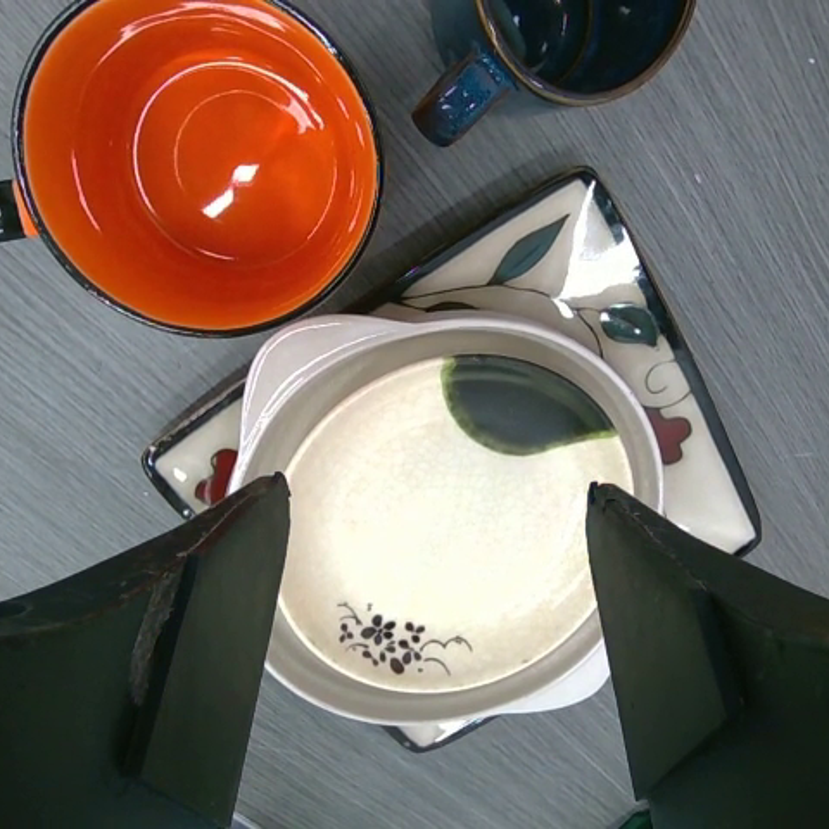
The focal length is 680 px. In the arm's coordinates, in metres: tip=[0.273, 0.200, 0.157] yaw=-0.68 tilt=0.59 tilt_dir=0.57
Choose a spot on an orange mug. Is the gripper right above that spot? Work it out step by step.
Orange mug: pixel (197, 163)
Where the gripper would land: (383, 376)
Gap right in the image ≈ -0.061 m
Gap up in the image ≈ 0.073 m
Image right, in the arm's axes = (cos(yaw), sin(yaw)) = (cos(-0.68), sin(-0.68)) = (0.778, -0.629)
Image up, in the arm's axes = (-sin(yaw), cos(yaw)) = (0.629, 0.778)
Move = gap right × image right + gap up × image up = -0.061 × (0.778, -0.629) + 0.073 × (0.629, 0.778) = (-0.002, 0.095) m
Goal = tip + move = (0.273, 0.200) + (-0.002, 0.095) = (0.271, 0.295) m
Distance to move = √((-0.002)² + 0.095²) = 0.095 m
Lined up (within 0.02 m)? 0.095 ≥ 0.02, so no
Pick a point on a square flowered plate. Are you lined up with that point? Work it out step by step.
Square flowered plate: pixel (653, 373)
Where the gripper would land: (383, 376)
Gap right in the image ≈ 0.119 m
Gap up in the image ≈ -0.012 m
Image right, in the arm's axes = (cos(yaw), sin(yaw)) = (cos(-0.68), sin(-0.68)) = (0.778, -0.629)
Image up, in the arm's axes = (-sin(yaw), cos(yaw)) = (0.629, 0.778)
Move = gap right × image right + gap up × image up = 0.119 × (0.778, -0.629) + (-0.012) × (0.629, 0.778) = (0.085, -0.084) m
Goal = tip + move = (0.273, 0.200) + (0.085, -0.084) = (0.358, 0.116) m
Distance to move = √(0.085² + (-0.084)²) = 0.120 m
Lined up (within 0.02 m)? 0.120 ≥ 0.02, so no
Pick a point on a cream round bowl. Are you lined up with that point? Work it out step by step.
Cream round bowl: pixel (448, 555)
Where the gripper would land: (383, 376)
Gap right in the image ≈ 0.027 m
Gap up in the image ≈ -0.084 m
Image right, in the arm's axes = (cos(yaw), sin(yaw)) = (cos(-0.68), sin(-0.68)) = (0.778, -0.629)
Image up, in the arm's axes = (-sin(yaw), cos(yaw)) = (0.629, 0.778)
Move = gap right × image right + gap up × image up = 0.027 × (0.778, -0.629) + (-0.084) × (0.629, 0.778) = (-0.032, -0.082) m
Goal = tip + move = (0.273, 0.200) + (-0.032, -0.082) = (0.241, 0.118) m
Distance to move = √((-0.032)² + (-0.082)²) = 0.088 m
Lined up (within 0.02 m)? 0.088 ≥ 0.02, so no
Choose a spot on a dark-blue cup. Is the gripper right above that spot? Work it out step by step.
Dark-blue cup: pixel (575, 42)
Where the gripper would land: (383, 376)
Gap right in the image ≈ 0.073 m
Gap up in the image ≈ 0.115 m
Image right, in the arm's axes = (cos(yaw), sin(yaw)) = (cos(-0.68), sin(-0.68)) = (0.778, -0.629)
Image up, in the arm's axes = (-sin(yaw), cos(yaw)) = (0.629, 0.778)
Move = gap right × image right + gap up × image up = 0.073 × (0.778, -0.629) + 0.115 × (0.629, 0.778) = (0.129, 0.044) m
Goal = tip + move = (0.273, 0.200) + (0.129, 0.044) = (0.402, 0.244) m
Distance to move = √(0.129² + 0.044²) = 0.136 m
Lined up (within 0.02 m)? 0.136 ≥ 0.02, so no
